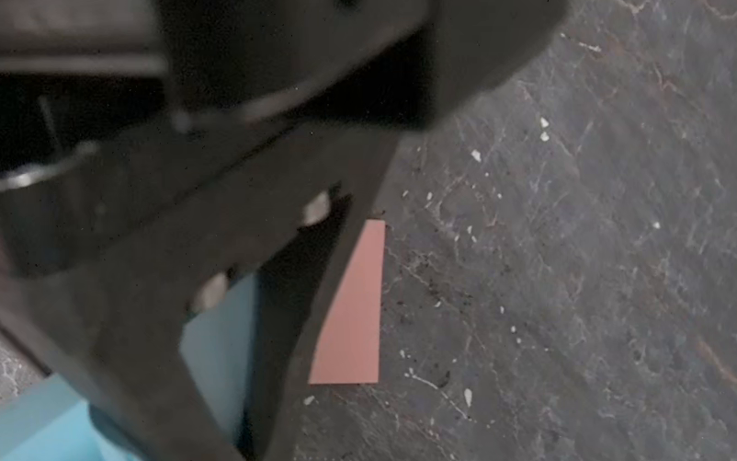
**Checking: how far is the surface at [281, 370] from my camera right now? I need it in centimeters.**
Around 10.9 centimeters.

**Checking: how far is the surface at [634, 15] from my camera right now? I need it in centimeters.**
Around 46.1 centimeters.

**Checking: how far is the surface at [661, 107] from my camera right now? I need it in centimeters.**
Around 47.3 centimeters.

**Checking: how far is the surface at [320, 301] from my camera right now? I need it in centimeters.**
Around 10.7 centimeters.

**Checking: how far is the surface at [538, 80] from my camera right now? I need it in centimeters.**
Around 40.9 centimeters.

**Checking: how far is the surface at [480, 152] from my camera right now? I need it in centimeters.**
Around 38.0 centimeters.

